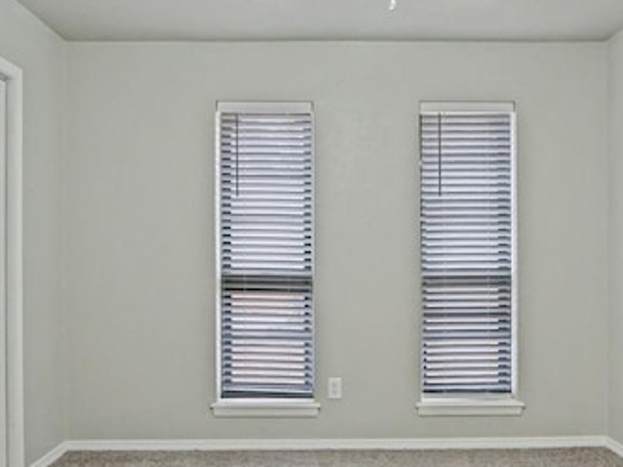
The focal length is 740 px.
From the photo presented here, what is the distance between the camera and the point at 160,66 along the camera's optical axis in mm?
4804

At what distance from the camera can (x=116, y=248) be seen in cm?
479

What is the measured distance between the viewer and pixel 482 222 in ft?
15.6

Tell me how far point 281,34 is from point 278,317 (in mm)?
1781

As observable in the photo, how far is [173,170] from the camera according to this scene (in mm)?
4790

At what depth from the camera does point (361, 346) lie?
473 centimetres

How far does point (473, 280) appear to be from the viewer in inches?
186

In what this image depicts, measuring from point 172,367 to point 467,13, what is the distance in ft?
9.25

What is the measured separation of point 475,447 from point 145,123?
9.76ft

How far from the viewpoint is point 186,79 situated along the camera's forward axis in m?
4.80

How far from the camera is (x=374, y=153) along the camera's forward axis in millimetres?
4767

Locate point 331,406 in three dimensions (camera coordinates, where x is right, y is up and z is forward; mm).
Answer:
(134, -1120, 4734)

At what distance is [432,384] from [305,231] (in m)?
1.28

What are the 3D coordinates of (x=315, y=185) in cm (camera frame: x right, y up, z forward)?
(3, 31, 476)

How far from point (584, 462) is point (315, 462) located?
161cm

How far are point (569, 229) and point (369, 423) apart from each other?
1.81 m

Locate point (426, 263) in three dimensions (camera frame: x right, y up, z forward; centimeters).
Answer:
(75, -19, 475)

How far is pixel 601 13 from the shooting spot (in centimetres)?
418
